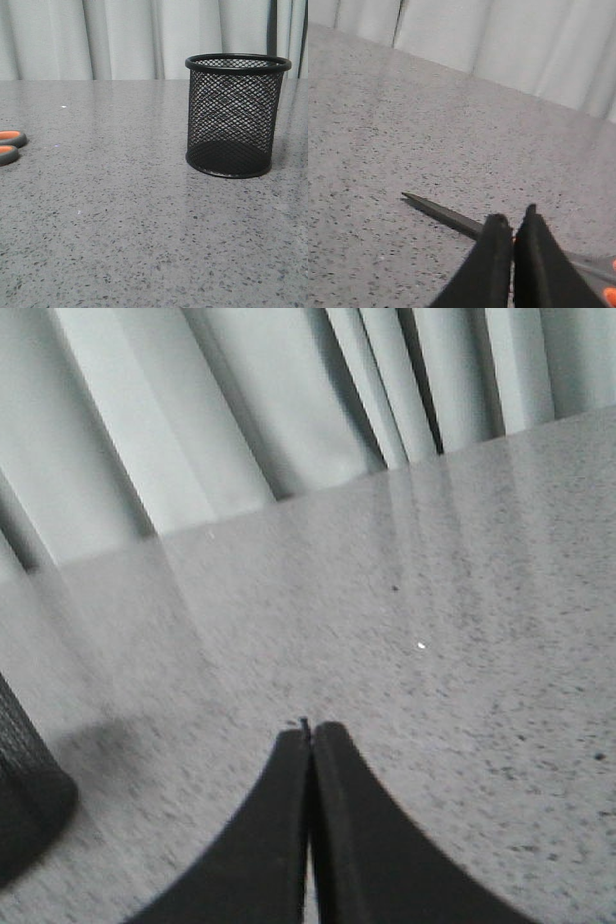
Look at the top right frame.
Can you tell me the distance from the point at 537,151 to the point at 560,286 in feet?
1.209

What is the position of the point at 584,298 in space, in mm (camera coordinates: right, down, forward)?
(20, 24, 78)

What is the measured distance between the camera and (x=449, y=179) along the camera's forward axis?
0.342 meters

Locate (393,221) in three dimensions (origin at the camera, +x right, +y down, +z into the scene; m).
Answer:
(-0.039, 0.038, 0.280)

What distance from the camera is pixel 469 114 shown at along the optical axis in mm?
468

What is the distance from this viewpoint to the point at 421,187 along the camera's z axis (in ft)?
1.054

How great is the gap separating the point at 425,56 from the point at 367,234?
362 mm

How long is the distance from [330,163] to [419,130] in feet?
0.336

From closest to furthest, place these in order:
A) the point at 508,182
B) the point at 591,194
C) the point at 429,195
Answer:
the point at 429,195, the point at 508,182, the point at 591,194

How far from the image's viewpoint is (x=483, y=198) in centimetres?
33.3

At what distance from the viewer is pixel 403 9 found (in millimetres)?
562

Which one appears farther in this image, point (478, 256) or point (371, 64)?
point (371, 64)

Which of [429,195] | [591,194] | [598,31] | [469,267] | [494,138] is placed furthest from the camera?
[598,31]

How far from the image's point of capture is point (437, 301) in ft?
0.258

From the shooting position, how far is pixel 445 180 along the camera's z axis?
33.9cm

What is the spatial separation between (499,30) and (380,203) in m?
0.370

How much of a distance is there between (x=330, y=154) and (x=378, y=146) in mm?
39

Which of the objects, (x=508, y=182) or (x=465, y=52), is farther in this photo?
(x=465, y=52)

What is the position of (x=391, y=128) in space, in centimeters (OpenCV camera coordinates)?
(-5.6, -2.1, 38.7)

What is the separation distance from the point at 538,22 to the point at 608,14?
0.088m

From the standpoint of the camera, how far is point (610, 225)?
358 mm

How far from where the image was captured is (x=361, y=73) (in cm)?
47.5

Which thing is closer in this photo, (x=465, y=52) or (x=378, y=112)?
(x=378, y=112)
